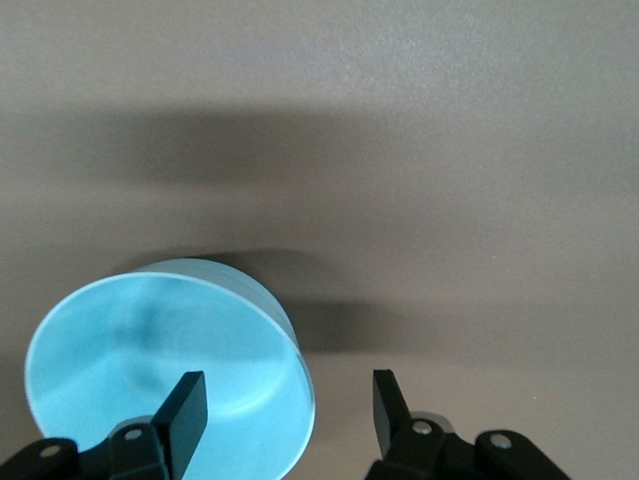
Input: What's the as-the-crow-flies distance from point <346, 157> to point <616, 29> (m)? A rough figure will do.
Output: 0.12 m
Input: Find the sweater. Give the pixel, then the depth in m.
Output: I'd need a view that shows the sweater, and this one doesn't.
Input: At which pixel can you see a bowl, and how far away, in m?
Output: <155, 351>, 0.21 m
